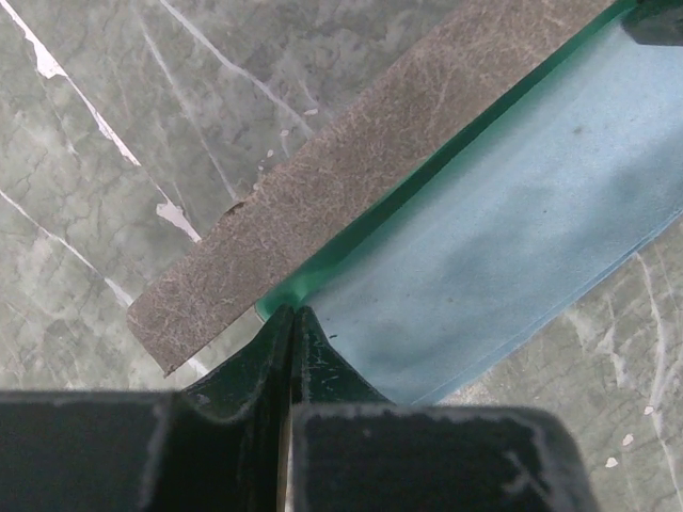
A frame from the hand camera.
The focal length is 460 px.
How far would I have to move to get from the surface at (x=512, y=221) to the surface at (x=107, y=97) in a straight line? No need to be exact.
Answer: Approximately 6 inches.
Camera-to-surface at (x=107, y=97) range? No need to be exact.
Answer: I'd estimate 7 inches.
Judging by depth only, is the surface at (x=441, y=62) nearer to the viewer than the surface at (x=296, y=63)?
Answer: yes
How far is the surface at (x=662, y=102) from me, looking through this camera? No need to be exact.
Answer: Somewhere near 6 inches.
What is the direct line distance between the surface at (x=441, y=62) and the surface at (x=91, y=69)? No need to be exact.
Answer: Somewhere around 6 inches.
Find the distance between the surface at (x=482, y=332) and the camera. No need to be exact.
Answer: Roughly 6 inches from the viewpoint.
